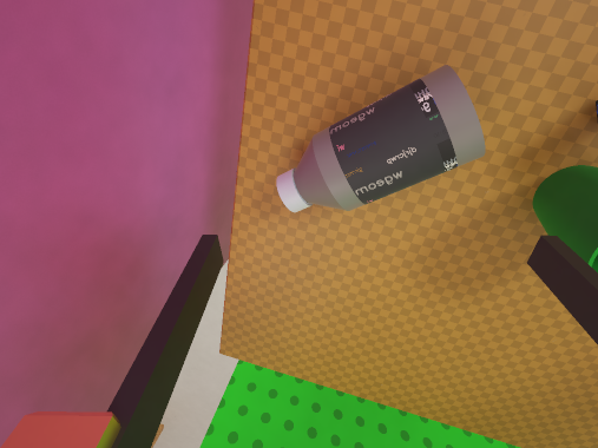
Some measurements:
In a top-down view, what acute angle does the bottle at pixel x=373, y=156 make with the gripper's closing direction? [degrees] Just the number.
29
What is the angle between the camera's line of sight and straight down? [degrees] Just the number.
32
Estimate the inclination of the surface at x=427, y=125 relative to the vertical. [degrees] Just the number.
73
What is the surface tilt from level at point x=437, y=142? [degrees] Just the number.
3
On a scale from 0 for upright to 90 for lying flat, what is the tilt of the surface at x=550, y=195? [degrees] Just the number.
10
